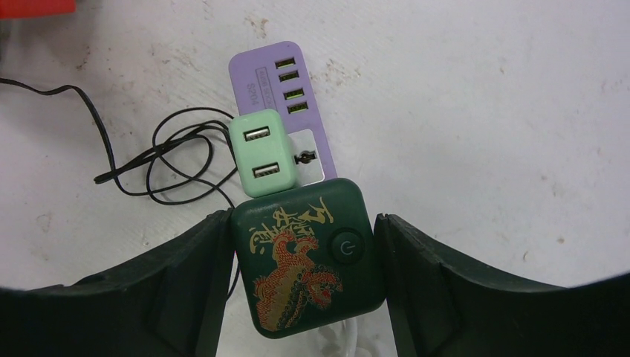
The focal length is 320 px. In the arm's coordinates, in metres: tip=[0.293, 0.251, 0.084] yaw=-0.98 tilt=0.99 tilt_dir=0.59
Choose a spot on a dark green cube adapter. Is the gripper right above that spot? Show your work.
Dark green cube adapter: pixel (307, 252)
Where the gripper would land: (306, 217)
Gap right in the image ~ 0.001 m
Gap up in the image ~ -0.014 m
Image right, in the arm's axes = (cos(yaw), sin(yaw)) = (cos(-0.98), sin(-0.98)) = (0.557, -0.830)
Image up, in the arm's axes = (-sin(yaw), cos(yaw)) = (0.830, 0.557)
Move = gap right * image right + gap up * image up = 0.001 * (0.557, -0.830) + (-0.014) * (0.830, 0.557) = (-0.011, -0.009) m
New position = tip + move = (0.293, 0.251) + (-0.011, -0.009) = (0.282, 0.242) m
Length of the move = sqrt((-0.011)**2 + (-0.009)**2) = 0.014 m
Lined up (within 0.02 m)? 0.014 < 0.02, so yes
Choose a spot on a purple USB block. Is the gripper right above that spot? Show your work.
Purple USB block: pixel (267, 68)
Where the gripper would land: (306, 217)
Gap right in the image ~ -0.026 m
Gap up in the image ~ 0.093 m
Image right, in the arm's axes = (cos(yaw), sin(yaw)) = (cos(-0.98), sin(-0.98)) = (0.557, -0.830)
Image up, in the arm's axes = (-sin(yaw), cos(yaw)) = (0.830, 0.557)
Move = gap right * image right + gap up * image up = -0.026 * (0.557, -0.830) + 0.093 * (0.830, 0.557) = (0.063, 0.073) m
New position = tip + move = (0.293, 0.251) + (0.063, 0.073) = (0.356, 0.324) m
Length of the move = sqrt(0.063**2 + 0.073**2) = 0.096 m
Lined up (within 0.02 m)? 0.096 >= 0.02, so no
